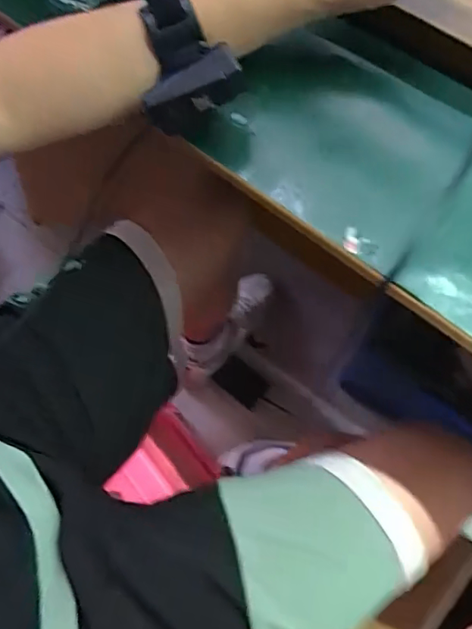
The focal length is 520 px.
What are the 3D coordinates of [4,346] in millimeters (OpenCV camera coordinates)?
(-206, 28, 474)

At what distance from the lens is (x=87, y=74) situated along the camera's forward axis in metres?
0.352

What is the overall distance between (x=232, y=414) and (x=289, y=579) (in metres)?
0.626

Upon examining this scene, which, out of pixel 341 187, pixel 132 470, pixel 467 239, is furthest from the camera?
pixel 132 470

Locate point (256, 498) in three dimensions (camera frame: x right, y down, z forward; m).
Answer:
(0.018, 0.163, 0.478)

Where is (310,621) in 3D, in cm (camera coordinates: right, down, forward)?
(5.5, 22.5, 40.0)

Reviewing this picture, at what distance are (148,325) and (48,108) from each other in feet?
0.731

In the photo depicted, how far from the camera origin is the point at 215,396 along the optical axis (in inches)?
41.58

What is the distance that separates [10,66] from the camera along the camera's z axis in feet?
1.129

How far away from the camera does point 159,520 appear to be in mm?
470

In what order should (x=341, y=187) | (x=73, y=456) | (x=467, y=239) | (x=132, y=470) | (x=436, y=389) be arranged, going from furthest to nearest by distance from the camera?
1. (x=436, y=389)
2. (x=132, y=470)
3. (x=73, y=456)
4. (x=341, y=187)
5. (x=467, y=239)

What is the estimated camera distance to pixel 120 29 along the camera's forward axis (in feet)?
1.141

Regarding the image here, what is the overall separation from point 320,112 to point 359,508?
0.322 m

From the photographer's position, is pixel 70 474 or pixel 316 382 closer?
pixel 70 474

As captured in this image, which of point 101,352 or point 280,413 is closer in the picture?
point 101,352

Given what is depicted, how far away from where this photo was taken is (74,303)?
1.645 ft

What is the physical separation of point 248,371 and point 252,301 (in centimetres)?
14.5

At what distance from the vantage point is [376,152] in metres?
0.370

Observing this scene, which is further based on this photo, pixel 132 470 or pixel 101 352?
pixel 132 470

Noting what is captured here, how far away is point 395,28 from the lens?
1.234 feet

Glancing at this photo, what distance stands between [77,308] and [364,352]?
25.65 inches

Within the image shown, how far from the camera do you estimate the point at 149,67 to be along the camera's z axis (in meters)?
0.348

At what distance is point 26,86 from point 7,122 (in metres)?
0.028
